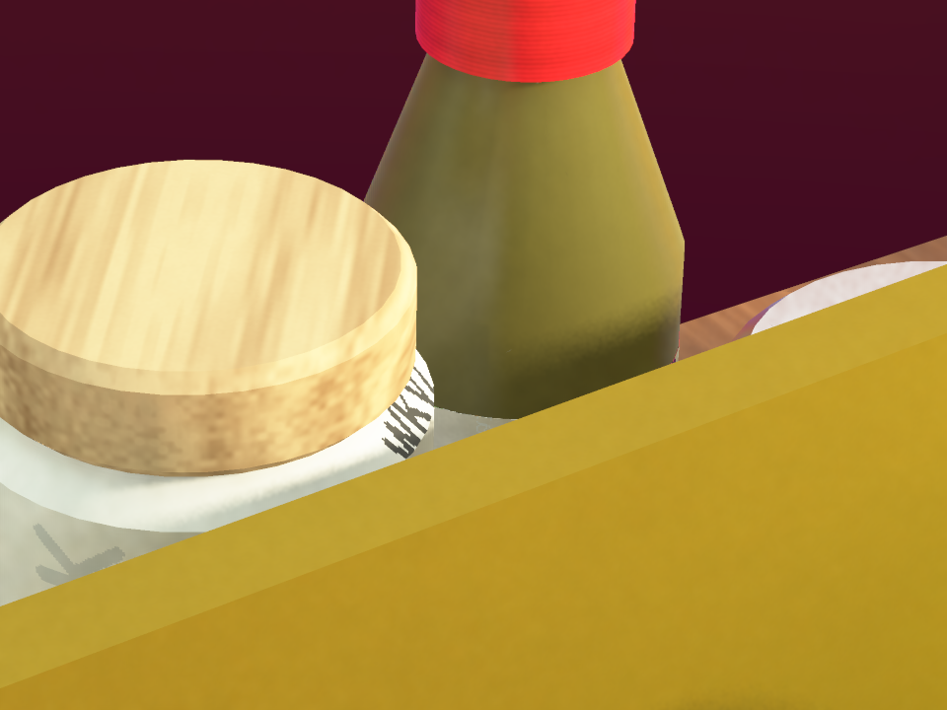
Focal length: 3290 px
Estimate how far from the lens the spot at (393, 115) is. I need it in metres. Format: JSON -> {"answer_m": 2.479}
Hey, which is nearer the camera, the spot at (99, 30) or the spot at (2, 493)? Format: JSON -> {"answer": "spot at (2, 493)"}
what depth is the spot at (494, 496) at
I need it in metres. Format: JSON -> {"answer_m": 0.387}
Find the depth of the spot at (238, 158). I need it in metres. Format: JSON -> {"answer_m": 2.417}
Estimate, in the real 3D scene, the distance from the spot at (99, 30) to the spot at (525, 125). I need it in metres. Format: JSON -> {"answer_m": 2.180}
What distance is the spot at (542, 610) from the camera at, in metres? Format: JSON -> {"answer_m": 0.400}
Give the depth of the spot at (525, 125) relative to the camera. I need it in metres. Format: JSON -> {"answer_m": 0.443}
Distance, the spot at (542, 610) to the spot at (2, 493), in metres? Format: JSON -> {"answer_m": 0.068}
